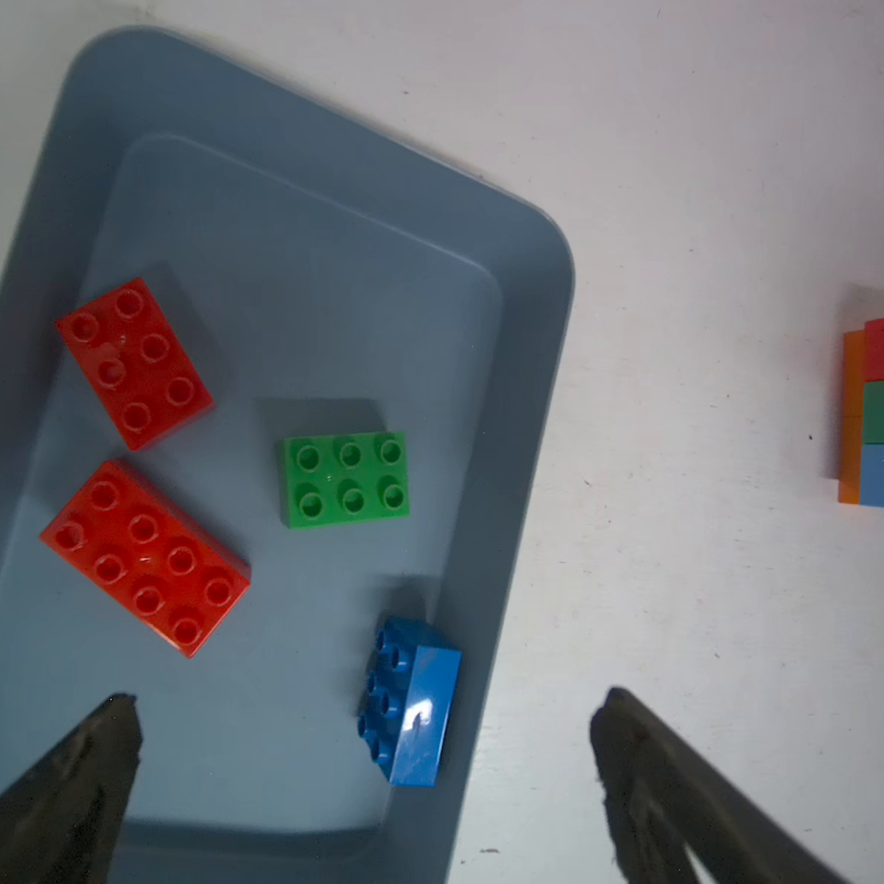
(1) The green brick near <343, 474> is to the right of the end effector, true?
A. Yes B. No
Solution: B
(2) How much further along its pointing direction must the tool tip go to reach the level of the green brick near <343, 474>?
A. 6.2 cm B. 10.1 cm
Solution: B
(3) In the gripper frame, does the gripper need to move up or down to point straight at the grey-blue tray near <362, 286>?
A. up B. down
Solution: A
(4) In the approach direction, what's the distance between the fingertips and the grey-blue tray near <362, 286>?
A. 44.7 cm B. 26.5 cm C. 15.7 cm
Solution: C
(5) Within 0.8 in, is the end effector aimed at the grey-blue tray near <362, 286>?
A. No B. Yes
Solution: A
